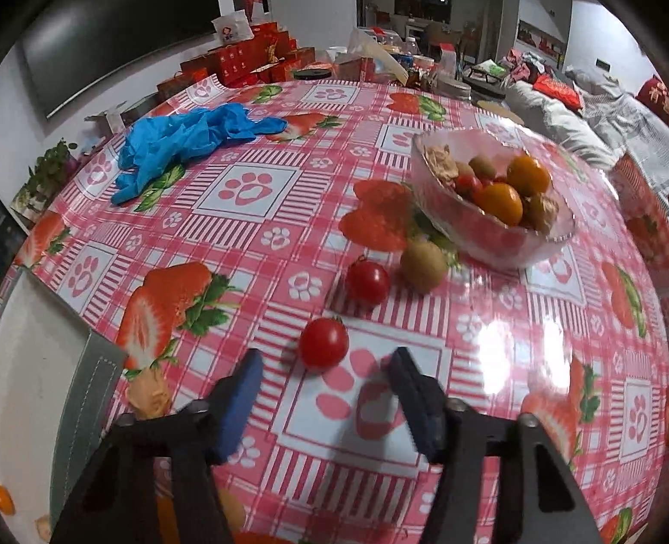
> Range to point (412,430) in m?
0.077
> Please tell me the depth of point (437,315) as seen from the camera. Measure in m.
0.136
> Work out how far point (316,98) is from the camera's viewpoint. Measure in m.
0.324
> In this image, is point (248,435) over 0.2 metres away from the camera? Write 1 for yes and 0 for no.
0
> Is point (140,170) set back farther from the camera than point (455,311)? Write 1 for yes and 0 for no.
1
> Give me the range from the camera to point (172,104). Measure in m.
0.304
